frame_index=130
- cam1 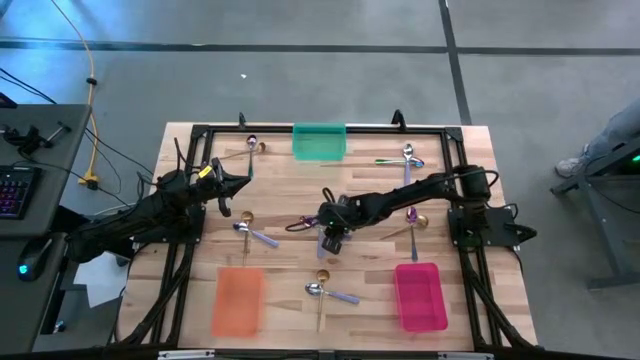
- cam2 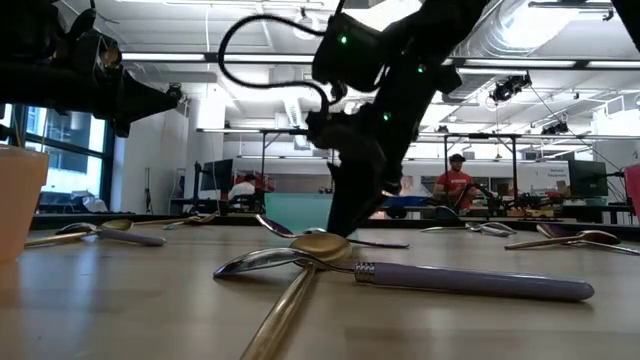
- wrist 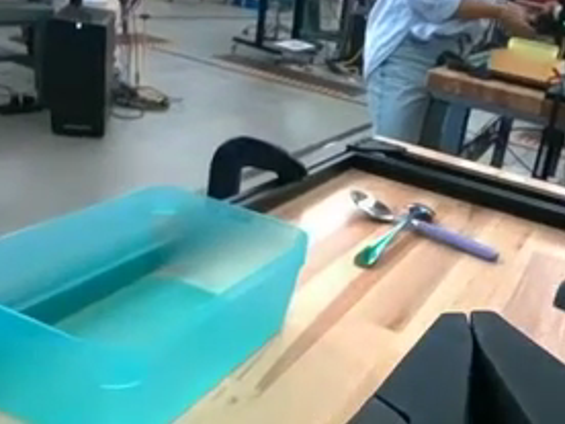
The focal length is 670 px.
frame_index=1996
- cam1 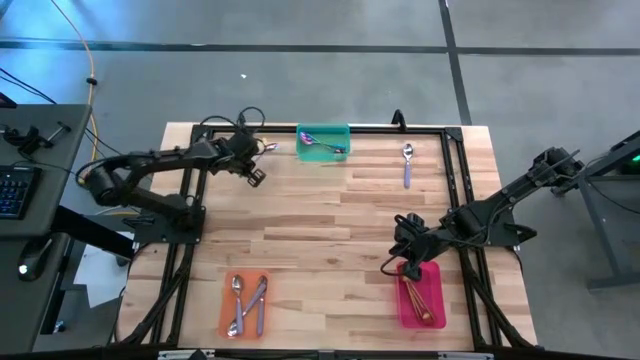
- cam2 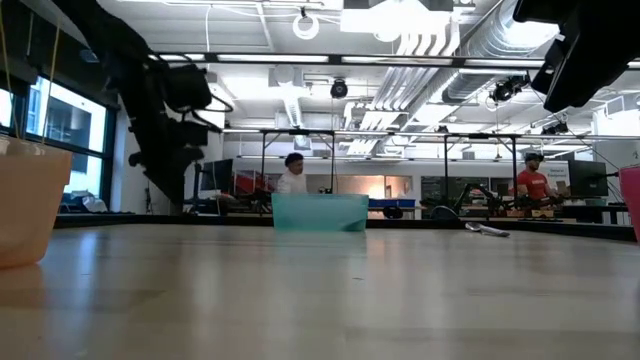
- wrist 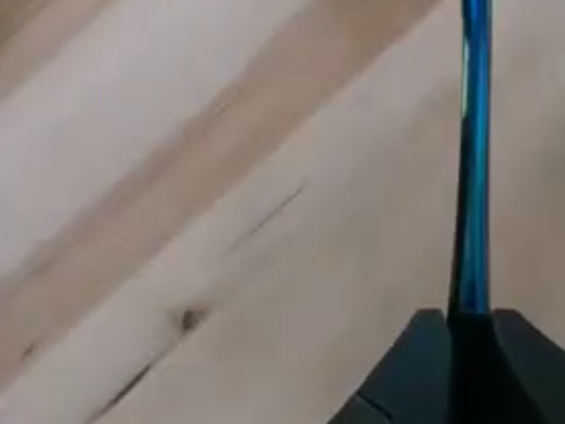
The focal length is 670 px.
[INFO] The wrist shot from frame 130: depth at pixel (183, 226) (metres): 0.50
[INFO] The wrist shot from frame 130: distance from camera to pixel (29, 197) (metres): 2.92
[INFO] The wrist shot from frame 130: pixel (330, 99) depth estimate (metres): 5.18
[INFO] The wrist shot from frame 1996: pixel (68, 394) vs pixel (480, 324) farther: pixel (68, 394)
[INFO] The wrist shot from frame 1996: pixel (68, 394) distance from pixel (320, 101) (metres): 0.09
